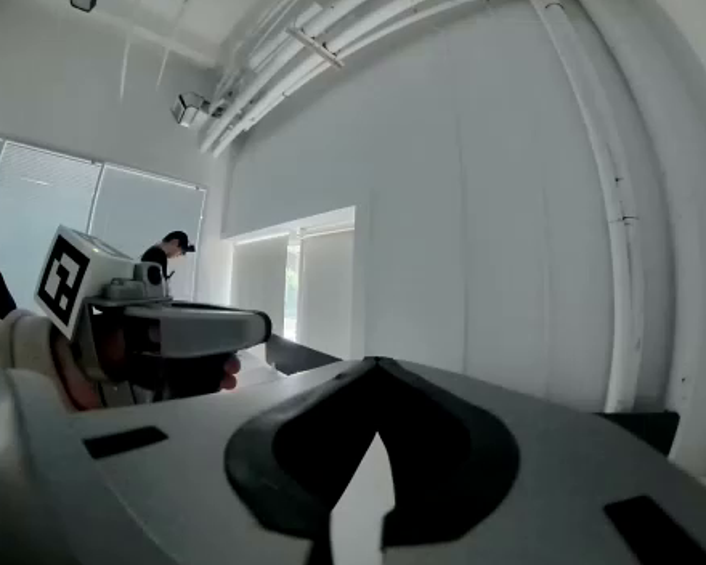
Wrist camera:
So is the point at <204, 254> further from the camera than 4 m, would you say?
no
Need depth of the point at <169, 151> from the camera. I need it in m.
~2.11 m
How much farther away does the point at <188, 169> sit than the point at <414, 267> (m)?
~1.27 m
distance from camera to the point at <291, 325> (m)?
~1.84 m
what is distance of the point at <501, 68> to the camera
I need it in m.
~0.68 m
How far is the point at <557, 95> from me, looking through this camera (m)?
~0.55 m
